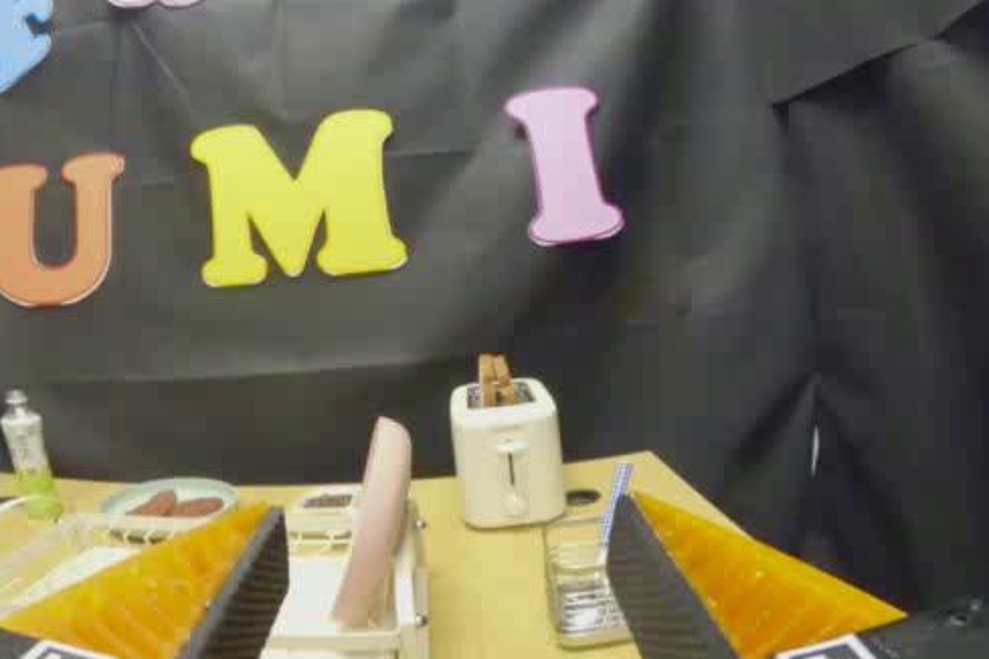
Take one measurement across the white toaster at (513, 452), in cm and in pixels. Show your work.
Physical span ≈ 12.1 cm
Edges: (456, 459), (559, 447)
Apparent span = √((559 - 456)² + (459 - 447)²) = 104 px
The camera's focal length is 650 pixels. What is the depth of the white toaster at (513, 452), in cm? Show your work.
Depth = focal length · physical span / apparent span = 650 · 12.1 / 104 = 75.6 cm
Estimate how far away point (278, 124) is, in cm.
108.3
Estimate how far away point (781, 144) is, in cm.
108.5
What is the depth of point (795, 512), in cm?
103.2
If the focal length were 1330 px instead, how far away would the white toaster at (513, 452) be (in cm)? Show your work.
Depth = focal length · physical span / apparent span = 1330 · 12.1 / 104 = 154.7 cm
